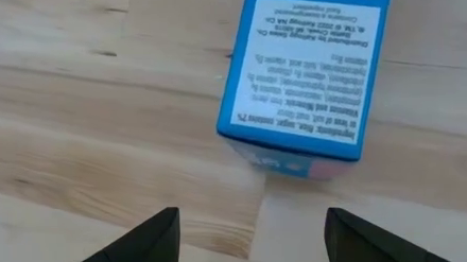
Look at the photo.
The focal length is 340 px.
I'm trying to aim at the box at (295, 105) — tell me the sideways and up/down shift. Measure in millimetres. 12 right and 36 up
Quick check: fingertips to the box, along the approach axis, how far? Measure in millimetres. 8
